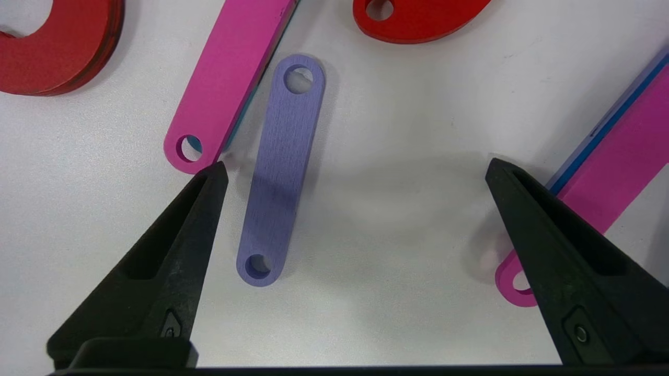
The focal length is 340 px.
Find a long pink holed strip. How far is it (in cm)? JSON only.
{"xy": [252, 21], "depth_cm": 11.3}
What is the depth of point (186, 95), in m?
0.12
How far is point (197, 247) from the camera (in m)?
0.09
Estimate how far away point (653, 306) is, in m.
0.07
